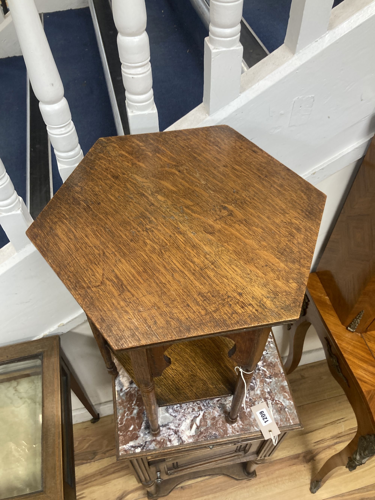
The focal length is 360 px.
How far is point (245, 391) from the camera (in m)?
0.708
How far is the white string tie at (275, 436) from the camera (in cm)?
104.5
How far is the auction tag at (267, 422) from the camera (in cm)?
97.7
